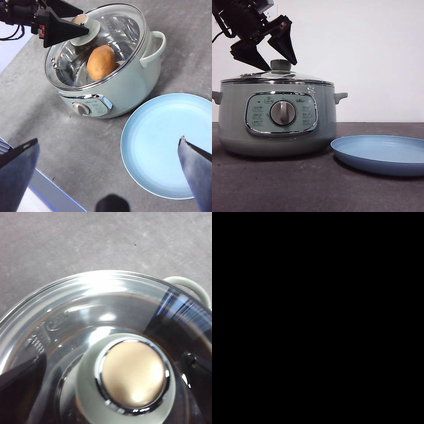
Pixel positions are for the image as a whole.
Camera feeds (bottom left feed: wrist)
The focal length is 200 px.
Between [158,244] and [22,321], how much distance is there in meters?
0.354

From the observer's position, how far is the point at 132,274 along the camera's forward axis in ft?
0.733

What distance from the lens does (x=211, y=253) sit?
0.438m

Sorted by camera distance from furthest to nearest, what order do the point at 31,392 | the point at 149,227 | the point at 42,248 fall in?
the point at 149,227 > the point at 42,248 > the point at 31,392

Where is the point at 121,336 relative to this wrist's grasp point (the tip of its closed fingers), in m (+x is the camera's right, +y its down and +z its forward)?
(0.005, -0.014, 0.007)

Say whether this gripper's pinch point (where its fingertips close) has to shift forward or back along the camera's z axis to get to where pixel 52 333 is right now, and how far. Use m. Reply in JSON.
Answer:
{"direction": "forward", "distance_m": 0.085}

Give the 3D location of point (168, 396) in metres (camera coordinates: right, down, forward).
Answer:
(0.043, 0.055, 0.138)

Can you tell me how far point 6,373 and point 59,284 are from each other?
124 mm

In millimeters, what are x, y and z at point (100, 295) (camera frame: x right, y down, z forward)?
(-6, -24, 219)

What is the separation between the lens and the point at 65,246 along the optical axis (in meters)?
0.417

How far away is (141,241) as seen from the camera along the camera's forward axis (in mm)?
440

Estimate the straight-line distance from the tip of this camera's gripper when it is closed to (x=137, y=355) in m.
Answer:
0.015

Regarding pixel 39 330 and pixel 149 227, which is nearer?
pixel 39 330

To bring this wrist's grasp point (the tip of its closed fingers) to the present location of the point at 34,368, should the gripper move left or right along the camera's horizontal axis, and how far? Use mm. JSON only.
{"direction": "left", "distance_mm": 45}

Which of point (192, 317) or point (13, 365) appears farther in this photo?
point (192, 317)

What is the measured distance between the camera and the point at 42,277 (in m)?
0.378

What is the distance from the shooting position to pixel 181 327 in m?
0.224

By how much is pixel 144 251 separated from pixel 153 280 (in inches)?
8.93

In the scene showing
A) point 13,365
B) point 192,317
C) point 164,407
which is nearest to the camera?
point 164,407

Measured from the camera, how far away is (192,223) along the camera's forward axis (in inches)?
18.89

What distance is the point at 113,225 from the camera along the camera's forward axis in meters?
0.460

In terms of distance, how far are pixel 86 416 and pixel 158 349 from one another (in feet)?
0.216

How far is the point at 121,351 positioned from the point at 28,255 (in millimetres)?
347

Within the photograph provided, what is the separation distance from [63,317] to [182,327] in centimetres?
13.2

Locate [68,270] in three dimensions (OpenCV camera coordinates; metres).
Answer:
(-0.072, -0.092, 0.389)

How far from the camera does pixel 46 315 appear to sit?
0.674 ft
